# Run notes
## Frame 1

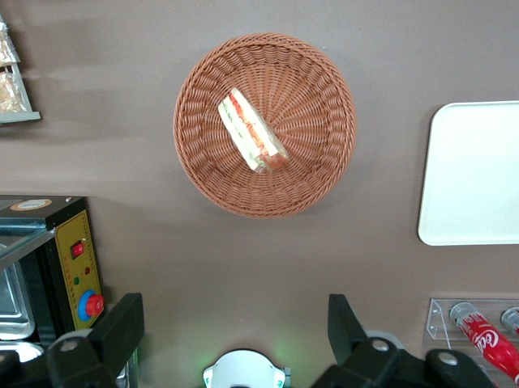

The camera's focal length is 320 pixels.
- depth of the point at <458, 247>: 61.9 cm
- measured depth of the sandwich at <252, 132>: 46.1 cm
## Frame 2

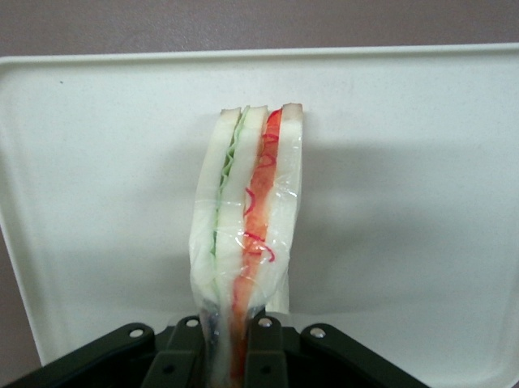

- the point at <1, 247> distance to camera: 22.9 cm
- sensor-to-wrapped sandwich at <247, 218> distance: 13.2 cm
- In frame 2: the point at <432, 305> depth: 24.1 cm
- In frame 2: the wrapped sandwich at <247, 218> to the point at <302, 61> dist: 11.3 cm
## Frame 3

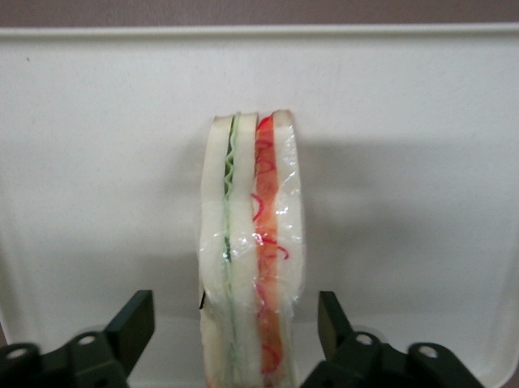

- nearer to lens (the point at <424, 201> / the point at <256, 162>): the point at <256, 162>
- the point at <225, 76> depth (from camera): 18.3 cm
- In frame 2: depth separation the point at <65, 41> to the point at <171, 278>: 4.6 cm
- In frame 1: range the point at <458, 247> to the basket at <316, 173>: 33.0 cm
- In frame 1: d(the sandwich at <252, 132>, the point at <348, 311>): 36.6 cm
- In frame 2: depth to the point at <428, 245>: 22.6 cm
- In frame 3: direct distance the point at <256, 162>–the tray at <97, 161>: 11.0 cm
